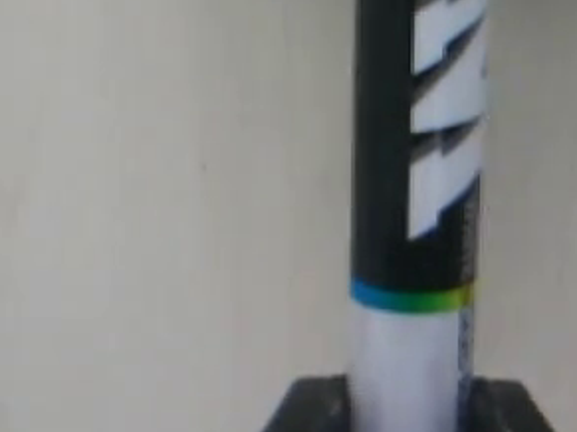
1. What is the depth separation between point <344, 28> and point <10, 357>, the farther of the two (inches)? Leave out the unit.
1.6
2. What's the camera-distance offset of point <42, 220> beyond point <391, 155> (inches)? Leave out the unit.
3.6
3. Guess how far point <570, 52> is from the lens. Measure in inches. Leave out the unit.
5.5
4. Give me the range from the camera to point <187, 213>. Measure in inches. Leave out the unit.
6.8
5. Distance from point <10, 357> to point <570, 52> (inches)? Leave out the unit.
4.7
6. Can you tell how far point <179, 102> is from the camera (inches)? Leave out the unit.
6.7
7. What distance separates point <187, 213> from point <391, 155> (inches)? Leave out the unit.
3.3
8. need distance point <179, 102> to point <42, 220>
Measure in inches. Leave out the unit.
1.5
